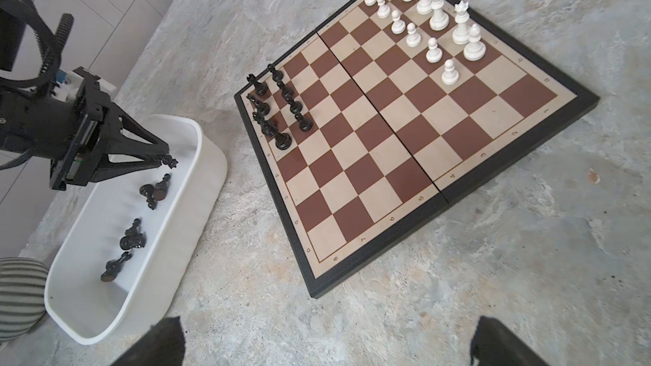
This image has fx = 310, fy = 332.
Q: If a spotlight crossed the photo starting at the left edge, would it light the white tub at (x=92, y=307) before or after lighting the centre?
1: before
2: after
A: 1
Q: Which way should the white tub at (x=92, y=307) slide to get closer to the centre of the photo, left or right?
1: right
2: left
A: 1
